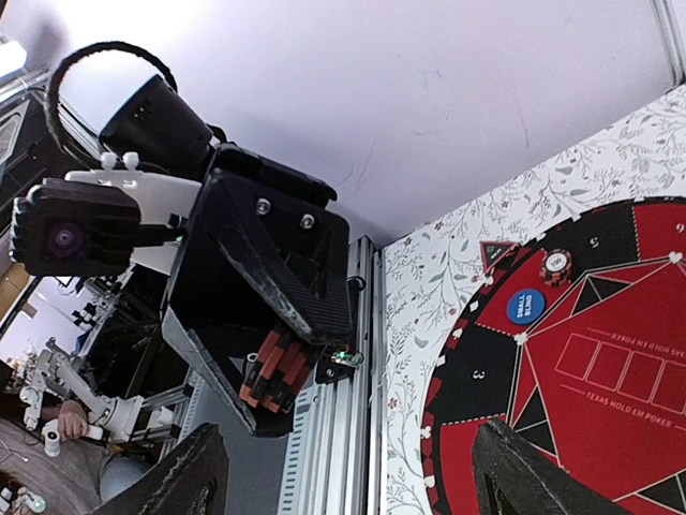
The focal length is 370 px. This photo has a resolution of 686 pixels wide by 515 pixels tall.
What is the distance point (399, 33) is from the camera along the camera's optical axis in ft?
1.602

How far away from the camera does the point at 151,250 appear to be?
16.2 cm

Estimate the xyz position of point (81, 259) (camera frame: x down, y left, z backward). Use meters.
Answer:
(0.001, 0.106, -0.122)

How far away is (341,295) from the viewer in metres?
0.123

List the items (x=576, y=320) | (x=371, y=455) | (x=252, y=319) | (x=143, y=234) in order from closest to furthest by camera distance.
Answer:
(x=143, y=234) < (x=252, y=319) < (x=576, y=320) < (x=371, y=455)

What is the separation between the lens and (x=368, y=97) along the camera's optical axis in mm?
565

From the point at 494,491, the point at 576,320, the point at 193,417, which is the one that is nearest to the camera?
the point at 494,491

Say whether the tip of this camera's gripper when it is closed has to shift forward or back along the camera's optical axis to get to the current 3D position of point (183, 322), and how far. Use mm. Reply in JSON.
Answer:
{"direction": "forward", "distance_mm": 52}

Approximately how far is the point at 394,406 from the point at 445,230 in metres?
0.301

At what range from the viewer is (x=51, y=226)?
0.348ft

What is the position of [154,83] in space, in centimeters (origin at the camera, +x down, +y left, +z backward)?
(-10.3, 11.4, -18.2)

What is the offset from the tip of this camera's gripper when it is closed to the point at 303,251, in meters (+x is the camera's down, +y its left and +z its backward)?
(-0.054, 0.019, -0.063)

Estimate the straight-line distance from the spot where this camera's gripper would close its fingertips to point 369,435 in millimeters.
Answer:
377

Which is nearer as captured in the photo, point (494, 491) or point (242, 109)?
point (494, 491)

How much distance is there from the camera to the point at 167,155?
19.6 centimetres

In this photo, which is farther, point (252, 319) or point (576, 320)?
point (576, 320)

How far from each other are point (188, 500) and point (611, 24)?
0.740 meters

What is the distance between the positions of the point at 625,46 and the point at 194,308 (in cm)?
72.6

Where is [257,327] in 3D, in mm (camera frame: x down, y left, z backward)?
(35, 42, -172)

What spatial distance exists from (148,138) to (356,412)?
419mm

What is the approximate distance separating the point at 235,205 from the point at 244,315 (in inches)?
2.64

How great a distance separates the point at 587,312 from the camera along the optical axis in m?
0.336

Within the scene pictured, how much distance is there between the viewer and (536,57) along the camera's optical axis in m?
0.479

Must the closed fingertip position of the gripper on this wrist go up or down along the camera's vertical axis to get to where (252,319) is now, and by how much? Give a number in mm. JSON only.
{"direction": "up", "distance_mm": 21}

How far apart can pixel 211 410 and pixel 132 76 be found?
0.690 meters

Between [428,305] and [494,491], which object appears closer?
[494,491]

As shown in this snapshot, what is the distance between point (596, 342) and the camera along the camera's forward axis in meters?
0.308
